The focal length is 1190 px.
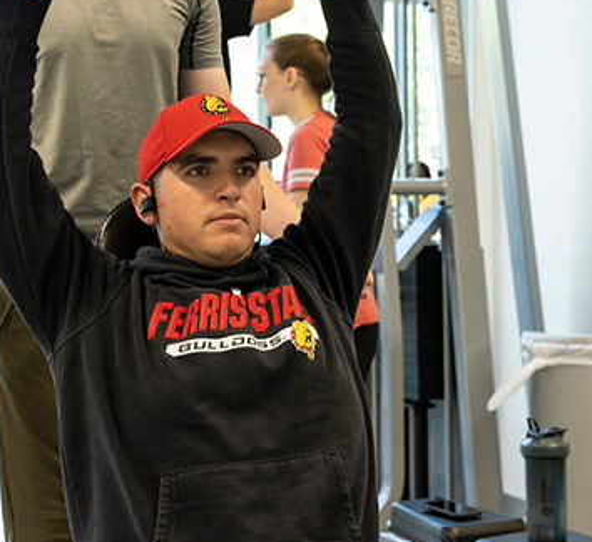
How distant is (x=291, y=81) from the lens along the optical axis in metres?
3.22

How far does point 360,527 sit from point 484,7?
2429 mm

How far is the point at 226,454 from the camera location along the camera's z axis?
1.36 meters

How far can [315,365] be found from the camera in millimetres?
1431

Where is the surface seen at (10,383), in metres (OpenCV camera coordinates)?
(-0.40, 0.16, 1.66)

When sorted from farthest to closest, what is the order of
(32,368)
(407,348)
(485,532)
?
(407,348) → (485,532) → (32,368)

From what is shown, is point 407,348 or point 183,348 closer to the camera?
point 183,348

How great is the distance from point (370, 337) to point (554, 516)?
2.56ft

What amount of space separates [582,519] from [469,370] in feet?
1.59

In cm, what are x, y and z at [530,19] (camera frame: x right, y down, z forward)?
(76, -82, 386)

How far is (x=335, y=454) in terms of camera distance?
1.41m

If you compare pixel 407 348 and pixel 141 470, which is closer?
pixel 141 470

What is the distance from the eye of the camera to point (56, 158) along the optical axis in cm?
165

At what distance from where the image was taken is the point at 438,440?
12.1 ft

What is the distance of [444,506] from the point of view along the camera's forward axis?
2.89 meters

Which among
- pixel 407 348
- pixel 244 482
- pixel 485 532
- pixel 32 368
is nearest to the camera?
pixel 244 482

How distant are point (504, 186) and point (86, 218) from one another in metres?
2.06

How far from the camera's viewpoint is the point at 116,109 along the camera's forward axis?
166 centimetres

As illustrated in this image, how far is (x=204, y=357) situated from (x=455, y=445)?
2.37 m

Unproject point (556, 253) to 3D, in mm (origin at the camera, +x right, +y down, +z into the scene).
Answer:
(817, -56, 3780)

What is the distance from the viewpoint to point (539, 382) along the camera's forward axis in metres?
3.30

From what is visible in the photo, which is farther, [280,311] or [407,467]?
[407,467]

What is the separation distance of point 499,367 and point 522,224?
0.70m
